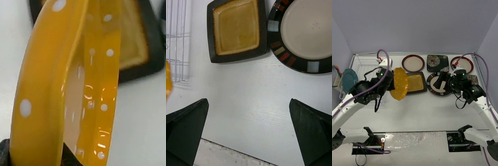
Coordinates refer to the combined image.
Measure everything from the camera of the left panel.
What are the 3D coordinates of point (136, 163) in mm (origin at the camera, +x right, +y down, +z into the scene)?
(87, 132, 462)

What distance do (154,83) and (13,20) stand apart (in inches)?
10.31

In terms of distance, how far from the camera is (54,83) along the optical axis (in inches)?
4.12

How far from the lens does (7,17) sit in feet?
1.557

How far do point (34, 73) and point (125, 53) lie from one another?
15.56 inches

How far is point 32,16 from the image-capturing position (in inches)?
18.20

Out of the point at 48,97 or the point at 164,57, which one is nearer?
the point at 48,97

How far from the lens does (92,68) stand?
0.252 metres

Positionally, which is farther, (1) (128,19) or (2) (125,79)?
(1) (128,19)

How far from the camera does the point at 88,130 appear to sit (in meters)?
0.258

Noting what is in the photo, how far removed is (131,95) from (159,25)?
129 mm

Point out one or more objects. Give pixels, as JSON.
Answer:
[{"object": "yellow dotted plate", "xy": [66, 73]}]

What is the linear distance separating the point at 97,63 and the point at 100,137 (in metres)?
0.069

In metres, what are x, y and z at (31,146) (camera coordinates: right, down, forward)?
(-0.020, 0.025, 0.106)

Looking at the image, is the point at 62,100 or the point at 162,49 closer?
the point at 62,100

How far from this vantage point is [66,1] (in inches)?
4.80

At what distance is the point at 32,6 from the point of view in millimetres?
465

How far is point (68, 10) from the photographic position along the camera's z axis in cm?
11.8
